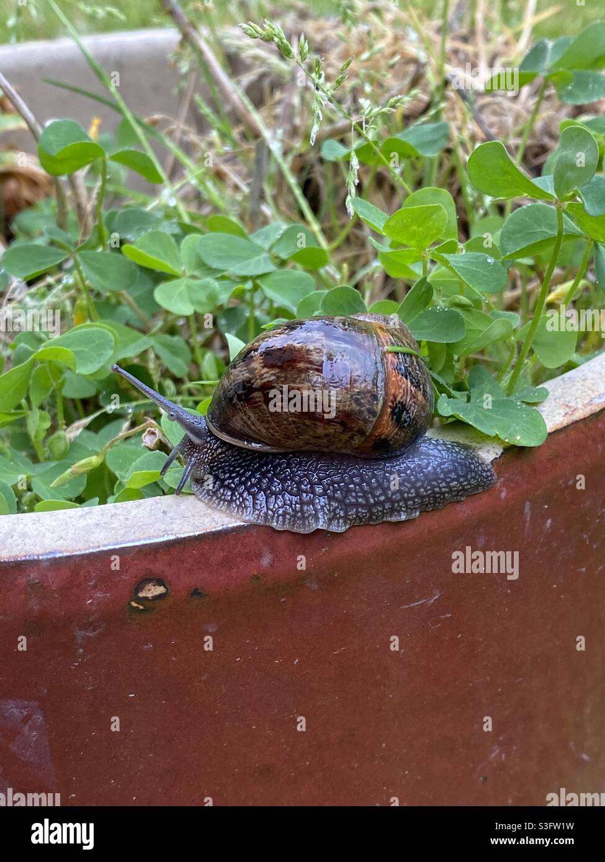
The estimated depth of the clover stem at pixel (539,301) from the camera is 19.2 cm.
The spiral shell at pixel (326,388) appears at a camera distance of 18.2 cm.
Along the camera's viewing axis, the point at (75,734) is 17.9 cm out.
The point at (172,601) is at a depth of 17.6 cm.
